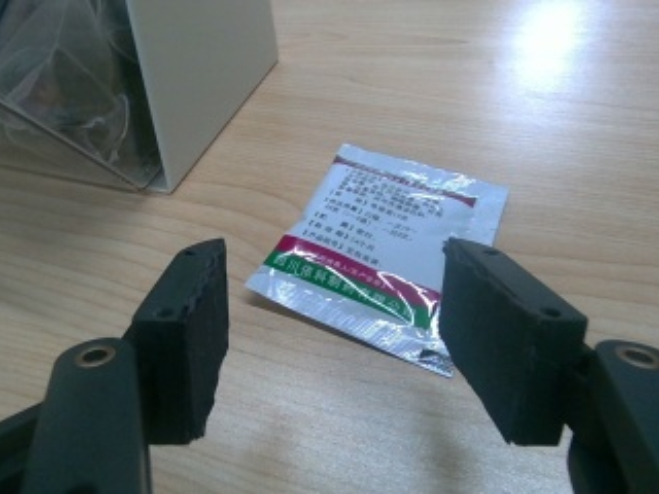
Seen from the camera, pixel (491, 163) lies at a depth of 8 in.
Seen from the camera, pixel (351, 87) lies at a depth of 10 in.
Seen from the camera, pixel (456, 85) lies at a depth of 9 in.
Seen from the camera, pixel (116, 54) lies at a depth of 6 in.
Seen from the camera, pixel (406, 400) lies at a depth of 5 in.
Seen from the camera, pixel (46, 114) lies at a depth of 5 in.
